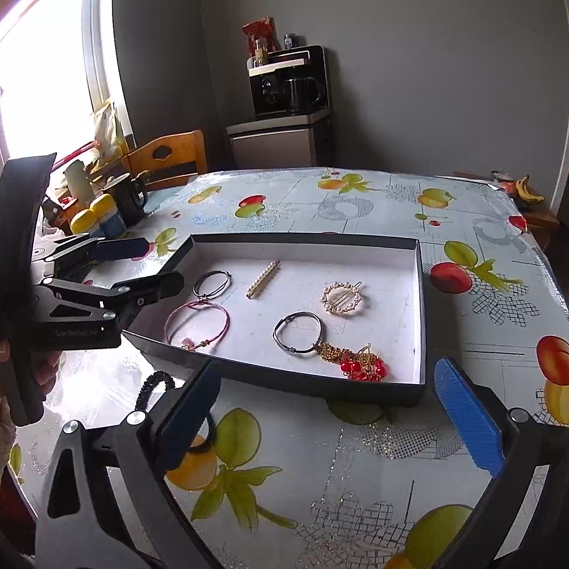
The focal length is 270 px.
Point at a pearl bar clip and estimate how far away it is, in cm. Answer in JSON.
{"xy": [264, 278], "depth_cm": 30.7}
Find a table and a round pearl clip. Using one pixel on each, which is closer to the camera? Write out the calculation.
Table: pixel (372, 473), depth ≈ 15.4 cm
Round pearl clip: pixel (344, 298), depth ≈ 27.0 cm
Depths: 15.4 < 27.0
Closer to the camera: table
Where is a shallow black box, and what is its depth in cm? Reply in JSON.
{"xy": [420, 307], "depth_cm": 21.6}
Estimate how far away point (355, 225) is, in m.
0.383
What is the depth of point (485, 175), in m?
1.149
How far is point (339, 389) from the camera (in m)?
0.180
